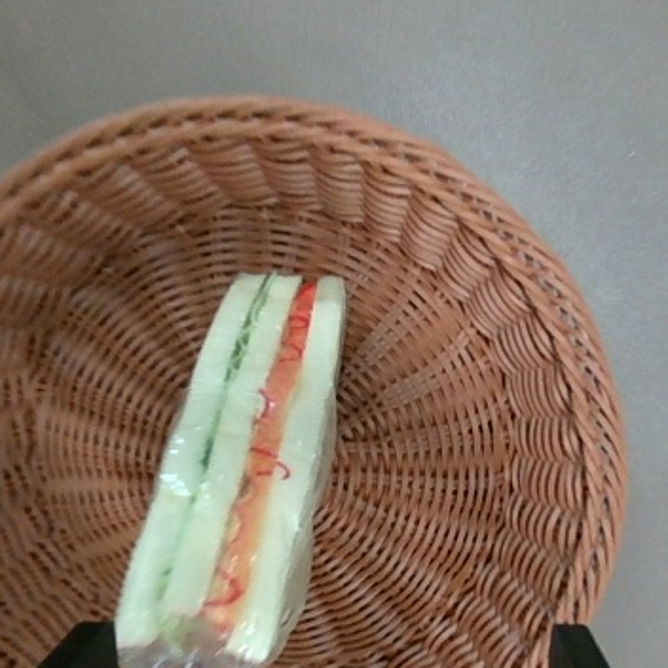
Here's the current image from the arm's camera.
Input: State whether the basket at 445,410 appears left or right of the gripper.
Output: right
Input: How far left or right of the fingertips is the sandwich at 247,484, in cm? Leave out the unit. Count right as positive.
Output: -3.6
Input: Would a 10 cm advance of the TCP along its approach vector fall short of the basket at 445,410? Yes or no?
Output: yes
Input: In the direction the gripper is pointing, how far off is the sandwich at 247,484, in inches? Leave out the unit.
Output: 3.2
